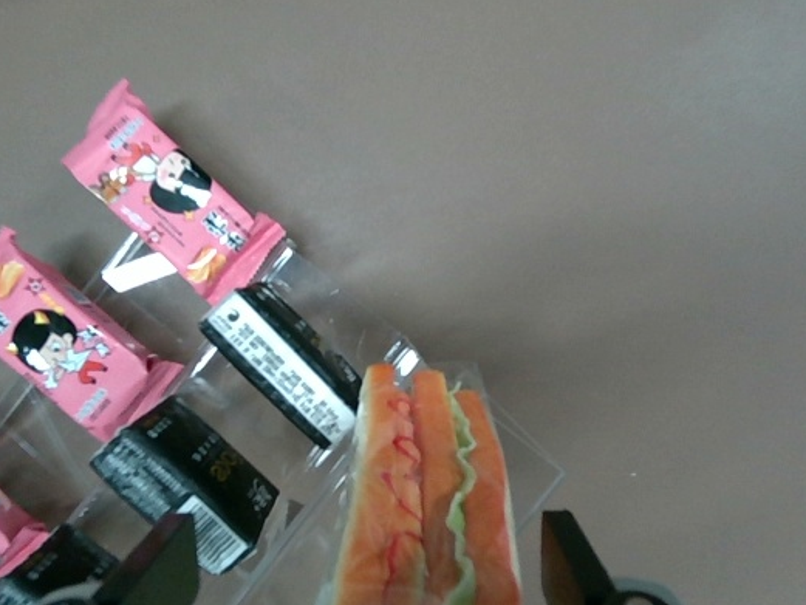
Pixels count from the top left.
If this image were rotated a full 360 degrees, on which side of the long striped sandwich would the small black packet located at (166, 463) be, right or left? Left.
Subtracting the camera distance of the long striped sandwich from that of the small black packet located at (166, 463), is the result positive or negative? Positive.
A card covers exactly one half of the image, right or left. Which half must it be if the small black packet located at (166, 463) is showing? Right.
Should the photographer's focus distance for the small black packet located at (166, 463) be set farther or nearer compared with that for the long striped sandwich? Farther.
